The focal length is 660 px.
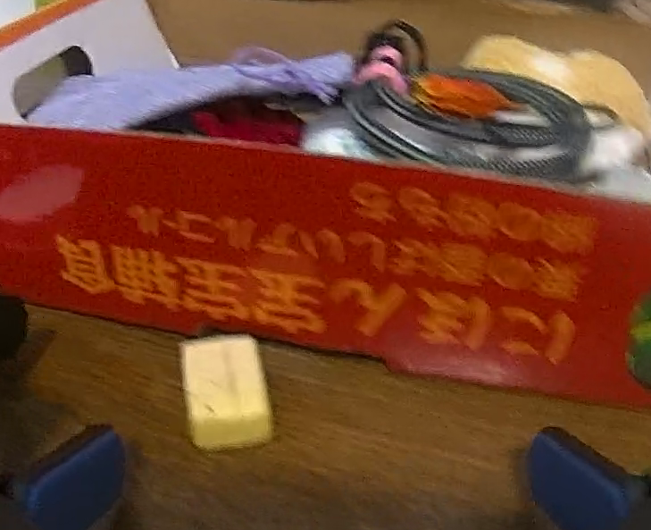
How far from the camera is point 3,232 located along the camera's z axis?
0.199 m

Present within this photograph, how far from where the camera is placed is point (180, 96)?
0.236 m

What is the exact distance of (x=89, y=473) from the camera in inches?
4.55

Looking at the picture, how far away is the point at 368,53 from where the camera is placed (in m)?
0.263

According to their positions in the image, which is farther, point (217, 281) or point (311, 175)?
point (217, 281)

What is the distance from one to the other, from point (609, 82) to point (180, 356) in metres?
0.235

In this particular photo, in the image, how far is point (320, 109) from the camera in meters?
0.249

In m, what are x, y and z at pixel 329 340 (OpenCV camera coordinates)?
(0.001, 0.022, 0.196)

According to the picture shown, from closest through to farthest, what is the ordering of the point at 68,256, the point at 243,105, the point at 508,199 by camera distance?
the point at 508,199
the point at 68,256
the point at 243,105

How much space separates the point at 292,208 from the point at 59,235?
78 mm

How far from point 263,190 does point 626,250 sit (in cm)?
9.4

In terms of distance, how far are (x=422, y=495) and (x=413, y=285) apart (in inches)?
2.20

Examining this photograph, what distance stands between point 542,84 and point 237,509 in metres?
0.197

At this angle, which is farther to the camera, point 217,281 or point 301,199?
point 217,281

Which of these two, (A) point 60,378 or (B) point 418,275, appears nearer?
(B) point 418,275

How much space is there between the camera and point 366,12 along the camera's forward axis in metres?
0.360

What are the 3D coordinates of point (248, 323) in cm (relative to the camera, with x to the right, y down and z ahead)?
(-2.3, 1.8, 19.9)

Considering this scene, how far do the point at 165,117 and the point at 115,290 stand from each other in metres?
0.074

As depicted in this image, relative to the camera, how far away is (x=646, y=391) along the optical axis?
0.182 m

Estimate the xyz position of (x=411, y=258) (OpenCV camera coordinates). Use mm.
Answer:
(22, -2, 171)

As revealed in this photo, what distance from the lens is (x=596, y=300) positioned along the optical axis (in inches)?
6.58

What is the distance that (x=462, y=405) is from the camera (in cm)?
19.1

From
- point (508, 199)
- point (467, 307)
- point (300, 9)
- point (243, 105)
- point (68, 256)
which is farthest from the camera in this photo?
point (300, 9)
